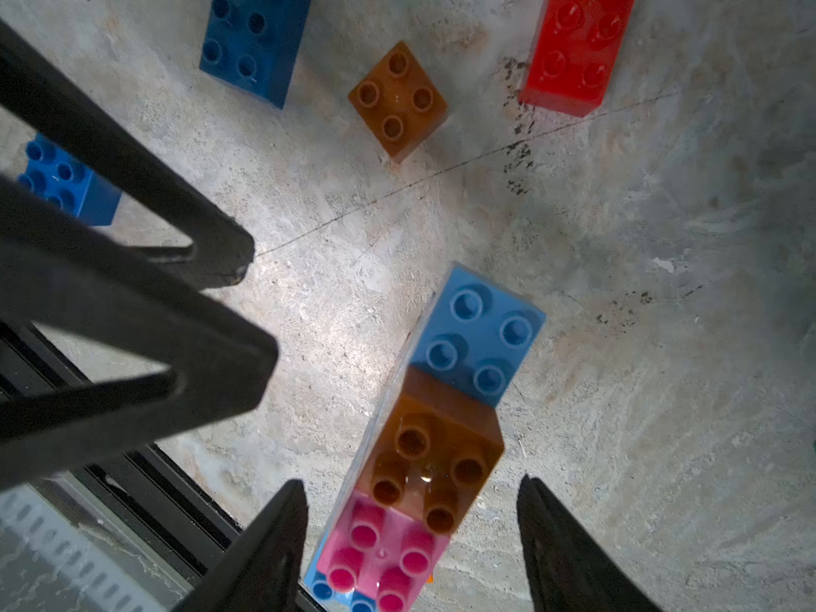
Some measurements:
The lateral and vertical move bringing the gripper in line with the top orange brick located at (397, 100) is 0.3 cm to the left and 9.4 cm up.
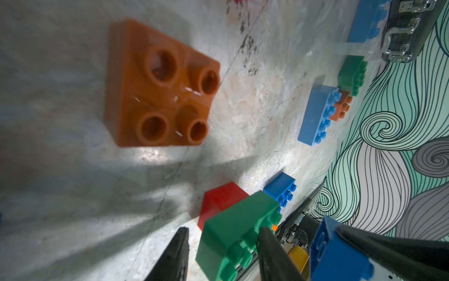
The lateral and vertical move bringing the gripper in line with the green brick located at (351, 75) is 18.6 cm to the right and 6.8 cm up.
